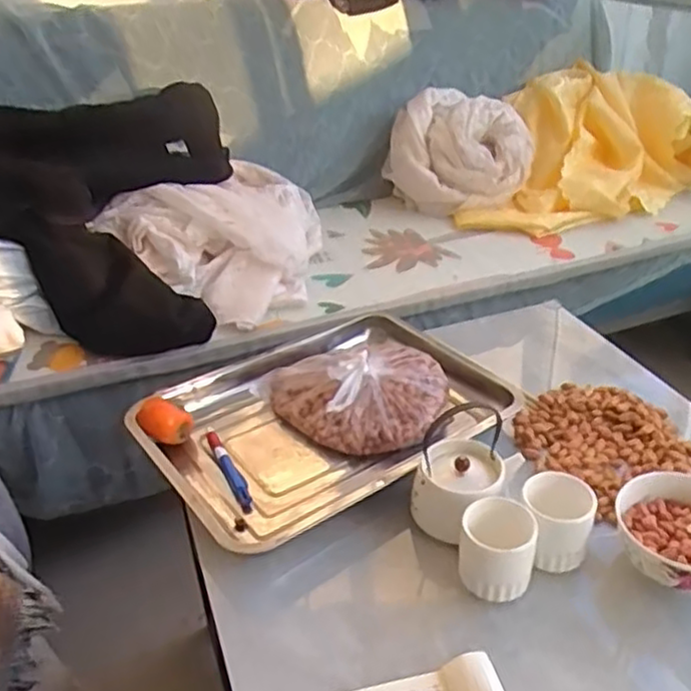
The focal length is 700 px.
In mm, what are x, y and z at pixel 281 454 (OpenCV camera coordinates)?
(-71, 121, 777)

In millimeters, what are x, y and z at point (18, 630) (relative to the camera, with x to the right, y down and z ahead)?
(-346, 301, 741)

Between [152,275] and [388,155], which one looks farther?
[388,155]

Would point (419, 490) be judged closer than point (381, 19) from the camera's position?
Yes

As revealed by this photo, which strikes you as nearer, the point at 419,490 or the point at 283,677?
the point at 283,677

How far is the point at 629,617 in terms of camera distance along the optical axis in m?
0.603

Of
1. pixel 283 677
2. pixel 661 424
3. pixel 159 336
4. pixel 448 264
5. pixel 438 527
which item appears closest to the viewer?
pixel 283 677

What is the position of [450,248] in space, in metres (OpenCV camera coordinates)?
(0.204, -0.188, 1.362)

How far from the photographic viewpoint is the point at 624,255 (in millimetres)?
1378

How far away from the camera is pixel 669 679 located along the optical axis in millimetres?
555

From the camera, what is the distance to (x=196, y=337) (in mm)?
1122

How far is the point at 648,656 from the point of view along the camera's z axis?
572mm

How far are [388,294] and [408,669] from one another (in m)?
0.774

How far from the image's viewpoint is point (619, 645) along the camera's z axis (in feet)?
1.907

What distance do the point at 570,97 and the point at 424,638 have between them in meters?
1.496

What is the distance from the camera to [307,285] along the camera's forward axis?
1256 millimetres

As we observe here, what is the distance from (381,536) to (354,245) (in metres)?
0.832

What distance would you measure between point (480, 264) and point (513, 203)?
0.286 meters

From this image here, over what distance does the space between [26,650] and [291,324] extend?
0.589 meters

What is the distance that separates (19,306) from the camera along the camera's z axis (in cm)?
109.6

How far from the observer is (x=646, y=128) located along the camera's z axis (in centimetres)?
151.7

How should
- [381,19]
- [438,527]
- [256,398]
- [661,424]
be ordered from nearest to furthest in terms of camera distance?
[438,527], [661,424], [256,398], [381,19]

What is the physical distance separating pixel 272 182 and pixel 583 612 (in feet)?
3.602
